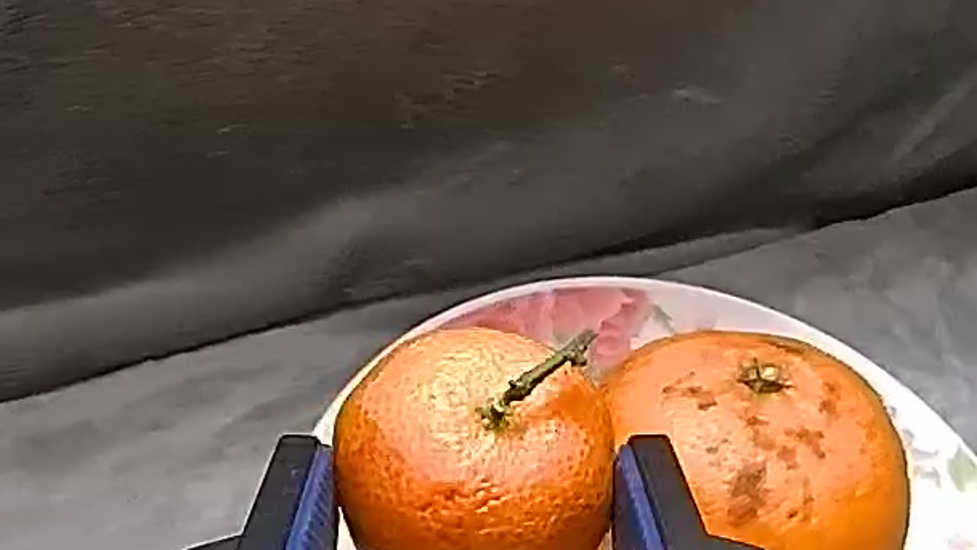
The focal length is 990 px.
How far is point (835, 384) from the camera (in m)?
0.185
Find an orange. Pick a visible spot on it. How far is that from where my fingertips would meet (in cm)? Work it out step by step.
Where the fingertips would meet: at (473, 466), depth ≈ 13.1 cm
Orange: at (472, 449), depth ≈ 11.1 cm
Ahead = object depth − fingertip depth = 11.1 − 13.1 = -2.0 cm
Right of the fingertips ≈ 0.0 cm
Down from the fingertips ≈ -0.7 cm
Straight-line distance = √(ahead² + right² + down²) = √((-2.0)² + 0.0² + (-0.7)²) = 2.1 cm
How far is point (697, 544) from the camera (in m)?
0.095
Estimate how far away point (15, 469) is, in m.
0.190
